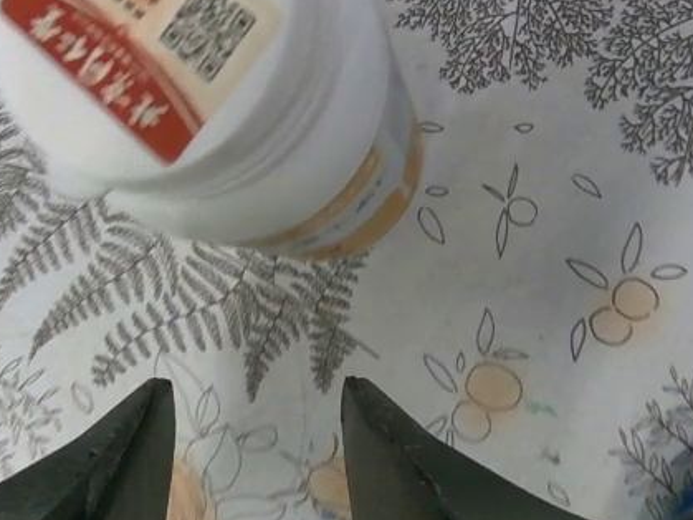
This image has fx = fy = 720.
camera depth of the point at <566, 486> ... 16.9 cm
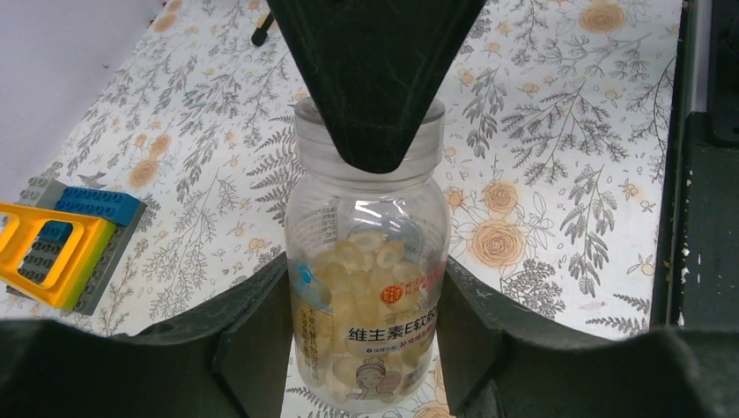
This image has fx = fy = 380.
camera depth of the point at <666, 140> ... 30.3 cm
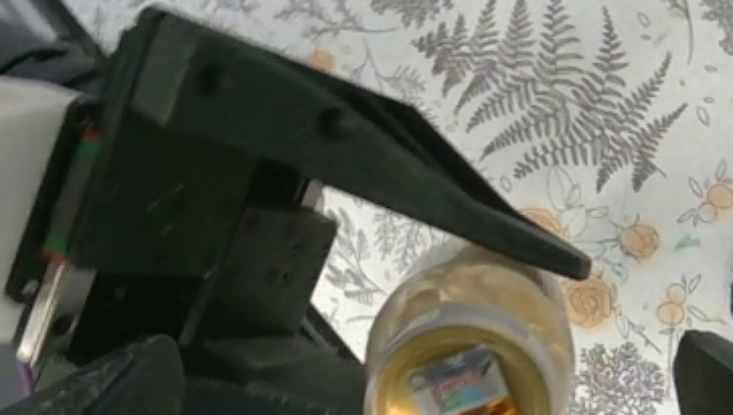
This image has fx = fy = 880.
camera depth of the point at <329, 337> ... 50.5 cm
